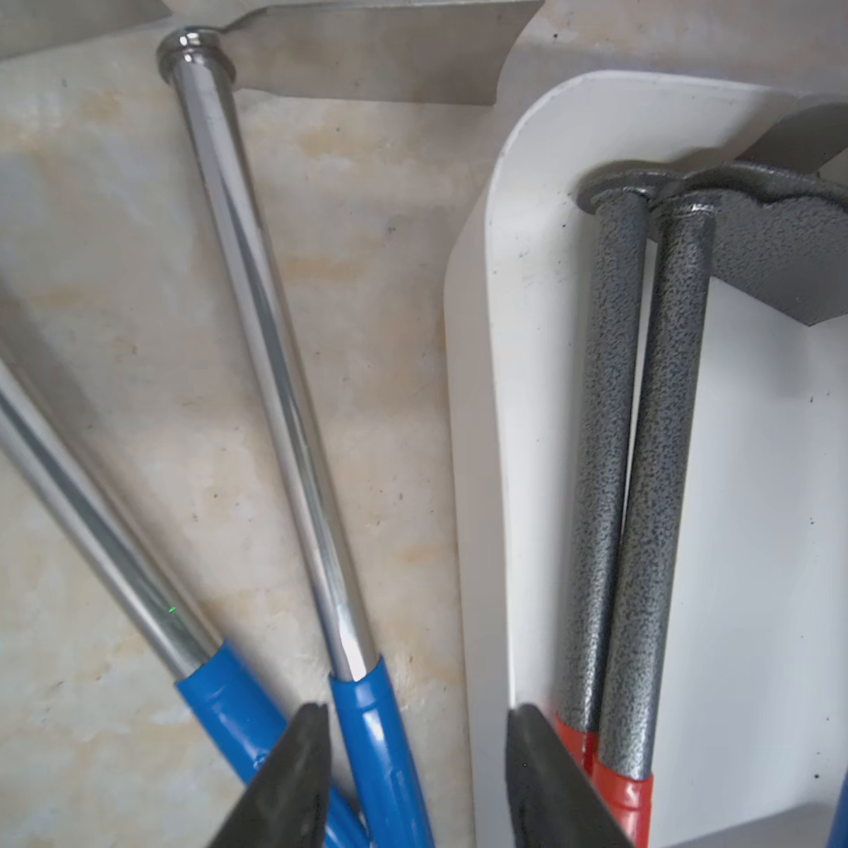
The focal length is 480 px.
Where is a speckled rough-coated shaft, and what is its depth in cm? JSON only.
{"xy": [645, 560], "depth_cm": 20.1}
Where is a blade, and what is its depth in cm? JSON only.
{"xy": [419, 51], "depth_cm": 18.7}
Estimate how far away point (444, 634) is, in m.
0.231
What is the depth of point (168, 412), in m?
0.200
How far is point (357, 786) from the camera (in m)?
0.210
